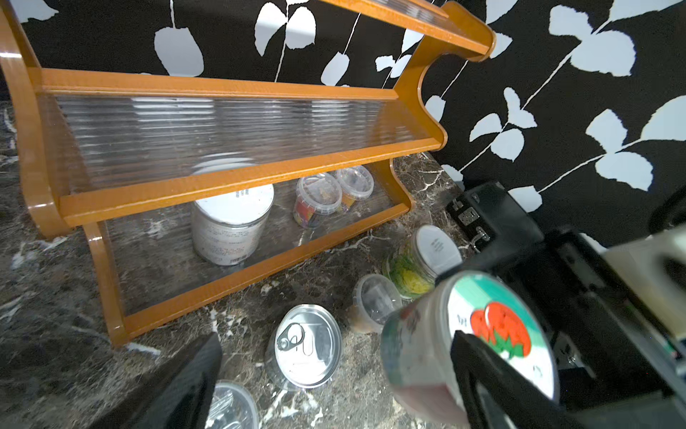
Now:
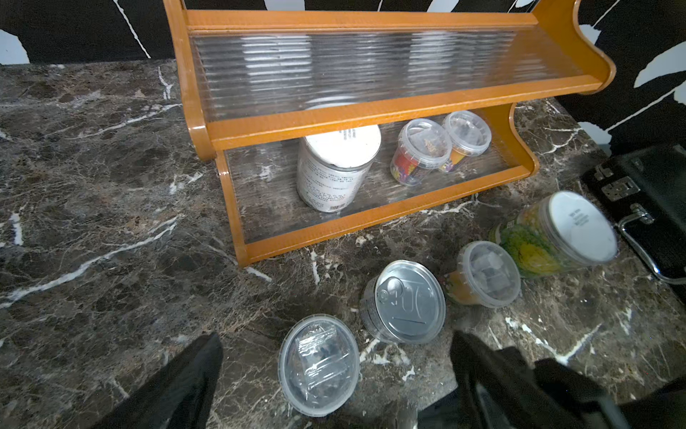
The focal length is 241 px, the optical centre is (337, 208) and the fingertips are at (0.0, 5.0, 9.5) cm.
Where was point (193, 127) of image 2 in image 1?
[36, 205]
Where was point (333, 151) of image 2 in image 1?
[224, 210]
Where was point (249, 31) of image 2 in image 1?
[125, 94]
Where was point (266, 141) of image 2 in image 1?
[137, 211]
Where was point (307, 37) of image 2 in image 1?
[193, 101]
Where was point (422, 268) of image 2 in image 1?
[320, 309]
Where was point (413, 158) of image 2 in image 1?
[310, 206]
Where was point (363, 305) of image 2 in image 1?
[268, 357]
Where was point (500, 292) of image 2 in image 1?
[387, 317]
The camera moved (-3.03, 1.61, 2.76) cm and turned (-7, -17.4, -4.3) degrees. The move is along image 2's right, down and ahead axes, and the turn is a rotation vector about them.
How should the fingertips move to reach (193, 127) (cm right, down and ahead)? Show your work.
Same point in image 1: (36, 205)
Lens distortion: small, but non-square pixels can throw off triangulation
Depth by eye ~ 15.0 cm
Right of the camera ~ -8.9 cm
Down from the camera ~ -4.7 cm
From the fingertips = (right, down, depth) - fingertips = (-8.9, -4.7, 15.0) - (0.0, 5.0, 9.5) = (-8.9, -9.7, 5.5) cm
Between the fingers? no
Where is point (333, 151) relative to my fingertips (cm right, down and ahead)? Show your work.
Same point in image 1: (224, 210)
Lens distortion: small
Without the rotation = (224, 210) rotated by (7, 17.4, 4.3) degrees = (305, 176)
Parallax in x = 305 - 333 = -28 px
Pixels from centre = 305 - 337 = -32 px
Depth = (focal length * move right - pixels from centre * move ahead) / parallax = (241 * (-3.03) - (-32) * 2.76) / (-28) = (-730.23 - (-88.32)) / (-28) = -641.91 / (-28) = 22.9 cm
Right of the camera ~ -0.3 cm
Down from the camera ~ -5.0 cm
From the fingertips = (right, down, depth) - fingertips = (-0.3, -5.0, 22.9) - (0.0, 5.0, 9.5) = (-0.3, -10.0, 13.4) cm
Between the fingers? no
